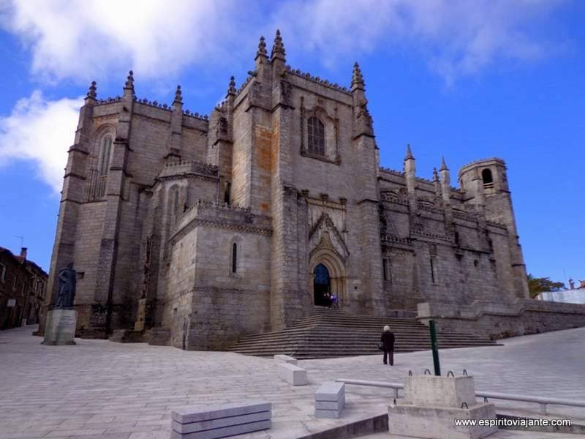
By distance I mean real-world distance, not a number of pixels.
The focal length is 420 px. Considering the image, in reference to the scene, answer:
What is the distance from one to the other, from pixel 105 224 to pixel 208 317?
1300 centimetres

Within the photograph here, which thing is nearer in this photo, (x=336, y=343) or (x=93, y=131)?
(x=336, y=343)

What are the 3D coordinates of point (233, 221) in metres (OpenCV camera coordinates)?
(-3.12, 0.10, 22.14)

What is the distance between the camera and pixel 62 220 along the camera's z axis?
1151 inches

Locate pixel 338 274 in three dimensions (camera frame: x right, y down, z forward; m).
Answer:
(2.76, 3.24, 24.89)

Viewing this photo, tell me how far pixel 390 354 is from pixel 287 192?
1213 cm

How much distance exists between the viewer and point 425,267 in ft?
99.5

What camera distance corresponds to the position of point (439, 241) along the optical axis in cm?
3203

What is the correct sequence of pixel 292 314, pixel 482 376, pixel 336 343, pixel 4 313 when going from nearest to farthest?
pixel 482 376 < pixel 336 343 < pixel 292 314 < pixel 4 313

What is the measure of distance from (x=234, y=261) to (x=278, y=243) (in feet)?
8.27

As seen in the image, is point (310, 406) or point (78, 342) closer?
point (310, 406)

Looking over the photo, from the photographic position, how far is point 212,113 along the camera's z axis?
109ft

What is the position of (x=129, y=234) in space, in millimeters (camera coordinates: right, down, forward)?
(-11493, 1054, 29422)

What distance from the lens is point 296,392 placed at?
8.45 m

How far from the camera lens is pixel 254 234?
74.5 feet

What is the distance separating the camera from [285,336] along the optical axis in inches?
704

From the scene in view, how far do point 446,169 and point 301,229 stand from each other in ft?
68.3

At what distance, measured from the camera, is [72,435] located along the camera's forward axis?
496 cm

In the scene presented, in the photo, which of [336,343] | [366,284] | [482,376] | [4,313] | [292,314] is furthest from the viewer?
[4,313]

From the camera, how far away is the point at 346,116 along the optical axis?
94.9ft

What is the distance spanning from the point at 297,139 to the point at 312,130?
1.74 metres

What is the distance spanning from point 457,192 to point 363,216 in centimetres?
2281

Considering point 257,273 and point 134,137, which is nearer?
point 257,273
